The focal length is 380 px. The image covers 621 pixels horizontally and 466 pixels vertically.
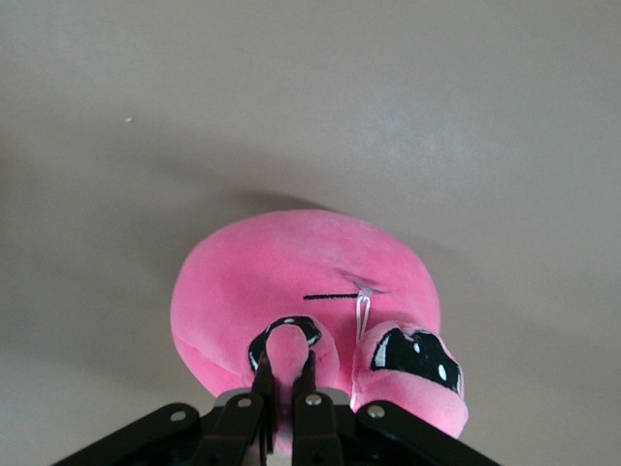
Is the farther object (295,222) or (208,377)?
(295,222)

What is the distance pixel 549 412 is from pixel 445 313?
6.81 inches

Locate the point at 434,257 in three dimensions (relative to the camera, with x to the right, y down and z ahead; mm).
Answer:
(124, 24, 385)

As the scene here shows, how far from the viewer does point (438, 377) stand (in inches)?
6.58

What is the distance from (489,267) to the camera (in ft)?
1.26

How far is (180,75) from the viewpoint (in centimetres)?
35.4

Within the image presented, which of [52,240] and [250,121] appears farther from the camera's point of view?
[52,240]

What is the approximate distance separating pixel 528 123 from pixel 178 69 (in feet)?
1.10

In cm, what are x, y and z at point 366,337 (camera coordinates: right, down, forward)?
(2.8, 5.3, 19.4)

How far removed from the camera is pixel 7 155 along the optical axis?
1.237ft

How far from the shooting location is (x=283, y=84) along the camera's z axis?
353mm

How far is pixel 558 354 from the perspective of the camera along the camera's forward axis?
15.87 inches

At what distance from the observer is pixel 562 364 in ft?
1.33

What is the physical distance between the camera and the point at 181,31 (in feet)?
1.13

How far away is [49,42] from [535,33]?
0.45 meters

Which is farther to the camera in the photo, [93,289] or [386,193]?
[93,289]

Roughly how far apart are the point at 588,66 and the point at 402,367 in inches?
13.58

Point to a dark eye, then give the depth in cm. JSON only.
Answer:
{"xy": [412, 351], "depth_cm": 17.5}
